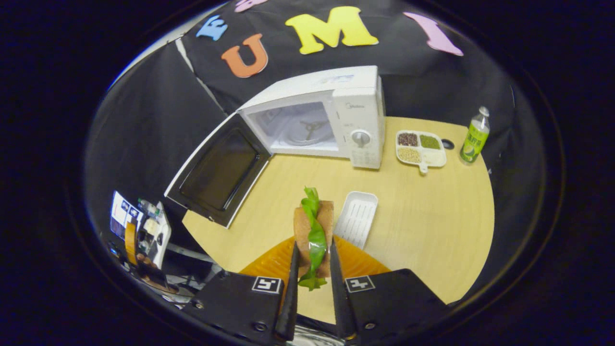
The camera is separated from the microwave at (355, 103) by 0.25 metres.
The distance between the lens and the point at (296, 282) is 0.07 metres.
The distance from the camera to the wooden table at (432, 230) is 0.24 metres.
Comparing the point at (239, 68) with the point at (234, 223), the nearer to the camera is the point at (234, 223).
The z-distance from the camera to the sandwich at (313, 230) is 0.12 metres.
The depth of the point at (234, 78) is 0.65 metres.
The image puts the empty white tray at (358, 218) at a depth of 0.32 metres.
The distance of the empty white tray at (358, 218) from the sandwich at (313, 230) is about 0.24 metres.
